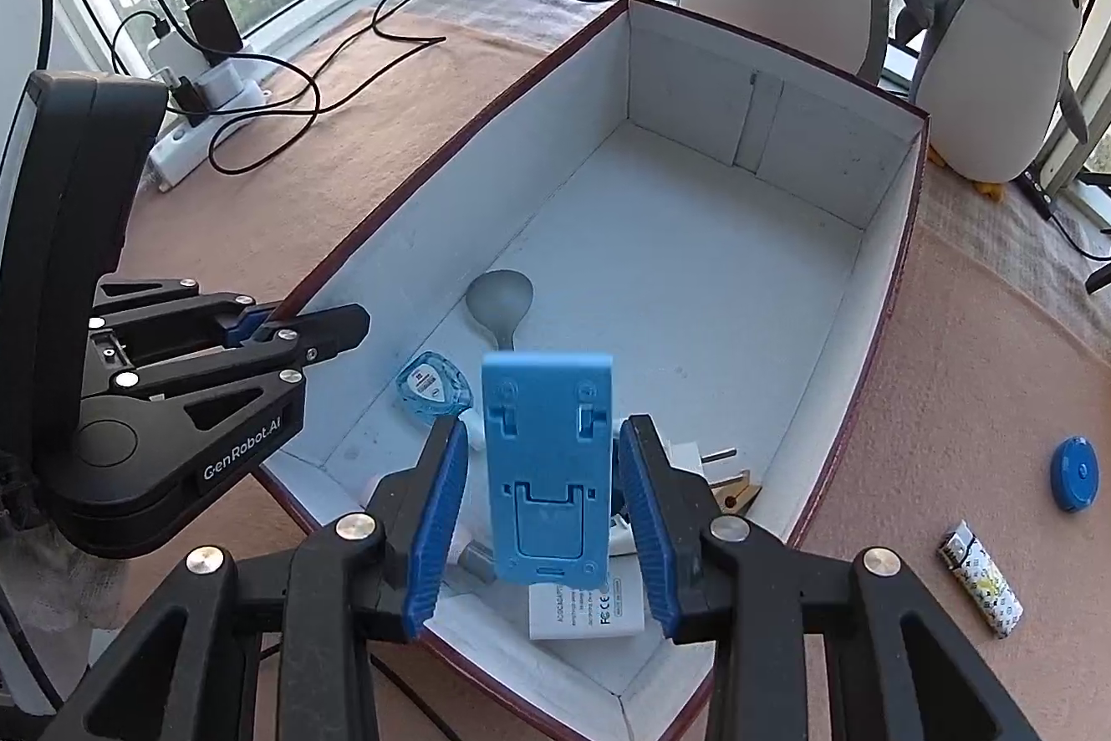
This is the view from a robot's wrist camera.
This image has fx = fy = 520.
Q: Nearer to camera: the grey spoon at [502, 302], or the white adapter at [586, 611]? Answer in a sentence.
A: In this photo, of the grey spoon at [502, 302] and the white adapter at [586, 611], the one closer to the camera is the white adapter.
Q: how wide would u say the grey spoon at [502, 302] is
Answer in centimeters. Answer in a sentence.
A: The grey spoon at [502, 302] has a width of 3.5 cm.
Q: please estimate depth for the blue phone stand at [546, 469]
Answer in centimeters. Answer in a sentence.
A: The estimated depth of the blue phone stand at [546, 469] from the camera is 12.1 cm.
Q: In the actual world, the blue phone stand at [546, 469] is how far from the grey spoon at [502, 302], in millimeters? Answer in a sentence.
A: The blue phone stand at [546, 469] and the grey spoon at [502, 302] sit about 161 mm from each other.
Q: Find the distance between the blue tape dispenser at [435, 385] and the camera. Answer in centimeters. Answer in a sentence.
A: The blue tape dispenser at [435, 385] lies at roughly 24.0 cm from the camera.
